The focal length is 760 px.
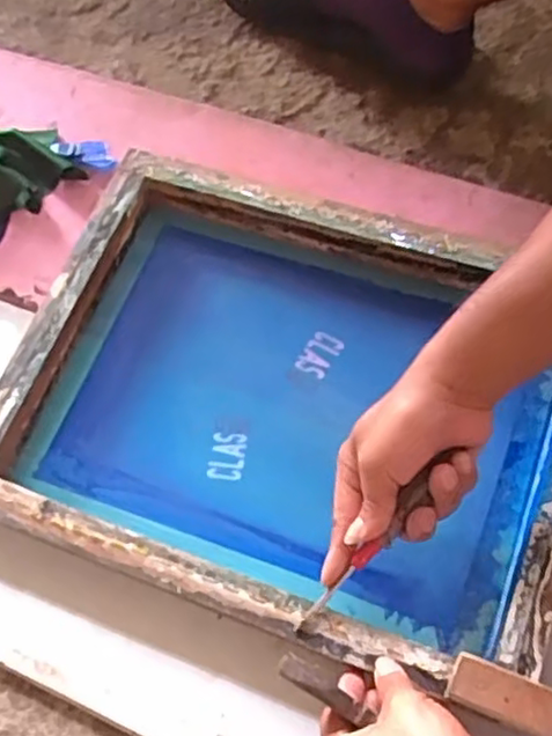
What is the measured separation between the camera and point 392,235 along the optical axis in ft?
2.14

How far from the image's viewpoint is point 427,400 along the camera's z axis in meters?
0.49

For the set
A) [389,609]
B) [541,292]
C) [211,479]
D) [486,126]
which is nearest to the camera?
[541,292]

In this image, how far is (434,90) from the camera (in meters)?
0.78

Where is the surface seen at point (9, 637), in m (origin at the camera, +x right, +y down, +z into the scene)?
(-0.200, 0.203, 0.560)

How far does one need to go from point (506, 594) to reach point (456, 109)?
473mm

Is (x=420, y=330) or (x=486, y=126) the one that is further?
(x=486, y=126)

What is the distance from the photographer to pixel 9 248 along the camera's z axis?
70.9 cm

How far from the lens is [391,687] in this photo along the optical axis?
476mm

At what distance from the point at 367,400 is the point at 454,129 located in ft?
1.00

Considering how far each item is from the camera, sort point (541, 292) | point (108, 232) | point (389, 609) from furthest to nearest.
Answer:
1. point (108, 232)
2. point (389, 609)
3. point (541, 292)

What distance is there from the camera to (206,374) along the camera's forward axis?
2.141ft

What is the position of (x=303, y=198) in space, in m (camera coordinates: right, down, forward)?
(0.024, -0.144, 0.666)

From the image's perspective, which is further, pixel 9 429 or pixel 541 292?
pixel 9 429

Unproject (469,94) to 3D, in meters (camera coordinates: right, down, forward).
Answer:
(0.191, -0.269, 0.777)

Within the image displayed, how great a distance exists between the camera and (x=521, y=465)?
0.59m

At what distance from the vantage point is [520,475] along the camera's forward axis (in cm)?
58.8

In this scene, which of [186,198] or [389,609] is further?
[186,198]

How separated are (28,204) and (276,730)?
1.672 ft

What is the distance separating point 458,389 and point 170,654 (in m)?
0.28

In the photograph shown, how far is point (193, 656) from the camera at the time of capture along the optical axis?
548mm

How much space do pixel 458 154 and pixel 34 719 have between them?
613 mm
